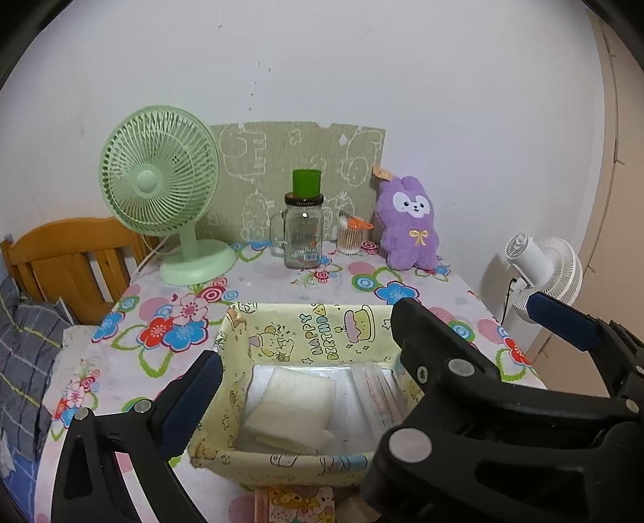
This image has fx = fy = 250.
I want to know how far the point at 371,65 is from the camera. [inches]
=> Maybe 17.1 in.
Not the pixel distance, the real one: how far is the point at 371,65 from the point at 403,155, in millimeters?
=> About 235 mm.
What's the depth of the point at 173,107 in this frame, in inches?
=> Roughly 10.5 in from the viewpoint.
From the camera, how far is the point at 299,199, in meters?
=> It's roughly 0.434 m from the lens.
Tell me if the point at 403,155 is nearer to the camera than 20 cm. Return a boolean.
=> False
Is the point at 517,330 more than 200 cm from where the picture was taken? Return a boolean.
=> False
